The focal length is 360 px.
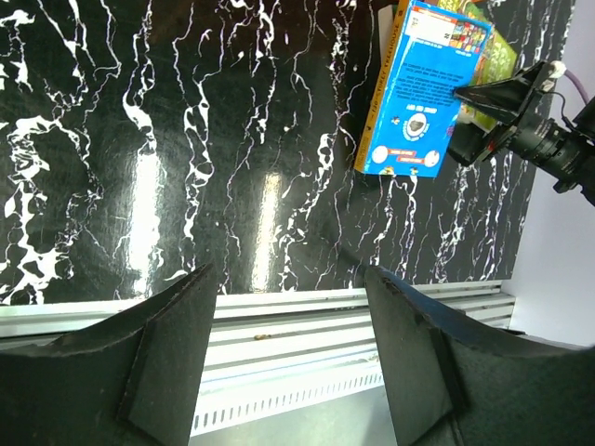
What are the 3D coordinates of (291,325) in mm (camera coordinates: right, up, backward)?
(-10, -130, -473)

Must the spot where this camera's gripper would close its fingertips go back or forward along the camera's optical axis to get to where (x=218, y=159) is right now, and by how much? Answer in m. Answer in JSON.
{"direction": "forward", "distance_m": 0.228}

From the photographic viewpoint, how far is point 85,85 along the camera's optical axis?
0.988ft

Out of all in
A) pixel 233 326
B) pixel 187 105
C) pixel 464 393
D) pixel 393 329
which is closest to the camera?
pixel 464 393

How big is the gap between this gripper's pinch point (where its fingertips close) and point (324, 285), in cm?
35.1

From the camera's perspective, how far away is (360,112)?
470mm

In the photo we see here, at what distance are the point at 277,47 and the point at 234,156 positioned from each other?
12.7 cm

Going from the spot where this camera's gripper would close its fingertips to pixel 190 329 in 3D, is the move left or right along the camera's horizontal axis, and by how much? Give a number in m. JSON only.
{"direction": "left", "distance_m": 0.031}

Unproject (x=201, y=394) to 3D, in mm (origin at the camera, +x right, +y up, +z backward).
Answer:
(-113, -194, -415)

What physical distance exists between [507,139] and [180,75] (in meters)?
0.403

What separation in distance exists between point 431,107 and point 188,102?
297 mm

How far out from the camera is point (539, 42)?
67.9cm

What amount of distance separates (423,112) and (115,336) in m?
0.461

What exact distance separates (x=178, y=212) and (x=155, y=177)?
4.1 centimetres

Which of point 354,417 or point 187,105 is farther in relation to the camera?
point 354,417

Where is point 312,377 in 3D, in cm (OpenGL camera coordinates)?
(2.0, -21.3, -50.9)

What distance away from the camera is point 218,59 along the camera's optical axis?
0.357 m

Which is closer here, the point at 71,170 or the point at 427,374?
the point at 427,374

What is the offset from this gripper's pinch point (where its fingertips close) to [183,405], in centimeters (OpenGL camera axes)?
(-3.2, -3.3, 4.5)

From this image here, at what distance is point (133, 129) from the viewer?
328mm

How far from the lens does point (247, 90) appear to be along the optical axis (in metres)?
0.381

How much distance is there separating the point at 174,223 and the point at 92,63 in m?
0.156

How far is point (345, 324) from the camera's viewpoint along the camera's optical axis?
52.9 cm

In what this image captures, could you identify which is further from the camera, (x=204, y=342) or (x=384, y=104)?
(x=384, y=104)

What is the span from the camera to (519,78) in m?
0.451

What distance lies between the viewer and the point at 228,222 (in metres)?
0.397

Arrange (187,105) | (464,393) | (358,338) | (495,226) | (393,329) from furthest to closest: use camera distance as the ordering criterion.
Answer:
(495,226) → (358,338) → (187,105) → (393,329) → (464,393)
